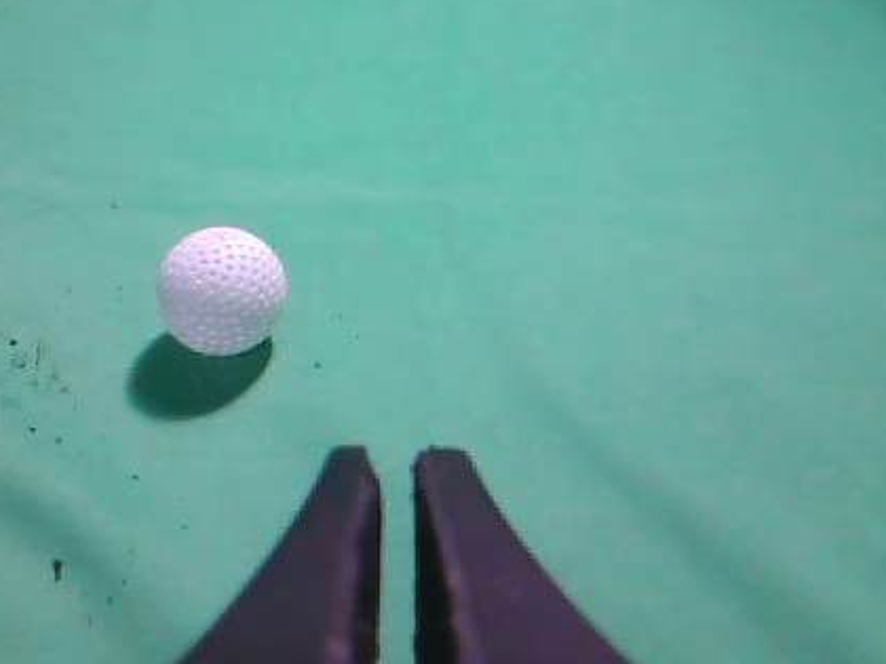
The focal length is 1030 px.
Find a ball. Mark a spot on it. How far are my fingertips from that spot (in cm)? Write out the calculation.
Where the fingertips would meet: pixel (387, 438), depth ≈ 12.1 cm
Ball: pixel (226, 291), depth ≈ 30.5 cm
Forward = object depth - fingertip depth = 30.5 - 12.1 = 18.4 cm
Right of the fingertips ≈ -4.9 cm
Down from the fingertips ≈ -0.5 cm
Straight-line distance = √(forward² + right² + down²) = √(18.4² + (-4.9)² + (-0.5)²) = 19.0 cm
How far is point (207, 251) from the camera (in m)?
0.31
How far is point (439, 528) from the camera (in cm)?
9.4
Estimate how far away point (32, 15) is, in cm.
52.9
